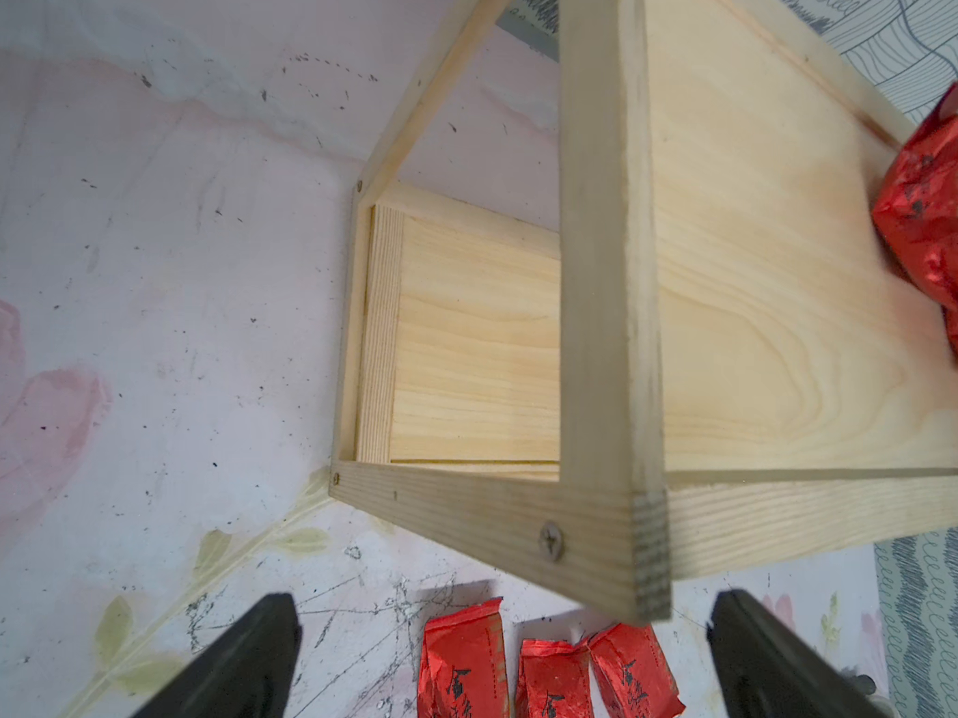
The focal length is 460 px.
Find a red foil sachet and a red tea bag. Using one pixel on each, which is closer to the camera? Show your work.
Red foil sachet: pixel (638, 688), depth ≈ 33.1 cm
Red tea bag: pixel (460, 678), depth ≈ 26.7 cm
Compare the depths: 26.7 < 33.1
Answer: red tea bag
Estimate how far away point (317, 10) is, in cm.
30.2
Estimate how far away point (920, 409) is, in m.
0.192
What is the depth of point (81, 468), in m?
0.210
